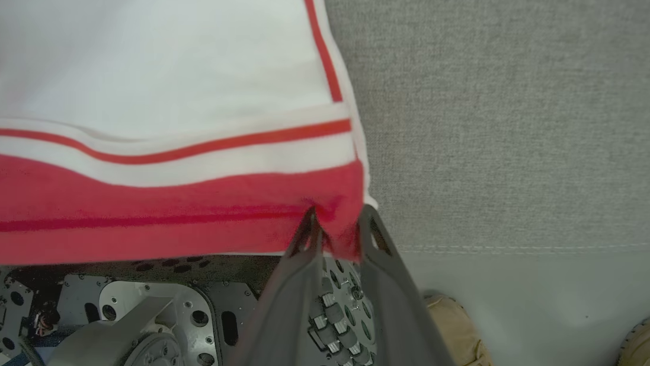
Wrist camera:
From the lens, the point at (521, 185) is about 13.6 centimeters away.
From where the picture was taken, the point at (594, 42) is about 11.5 centimeters away.
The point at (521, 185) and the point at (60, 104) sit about 20.6 centimeters from each other.
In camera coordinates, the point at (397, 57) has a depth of 12.0 centimeters.
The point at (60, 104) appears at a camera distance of 11.9 centimeters.
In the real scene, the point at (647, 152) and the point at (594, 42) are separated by 6.0 centimeters, point to point.
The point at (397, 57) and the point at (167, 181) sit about 10.7 centimeters from each other.
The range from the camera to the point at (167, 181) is 11.9 centimeters.
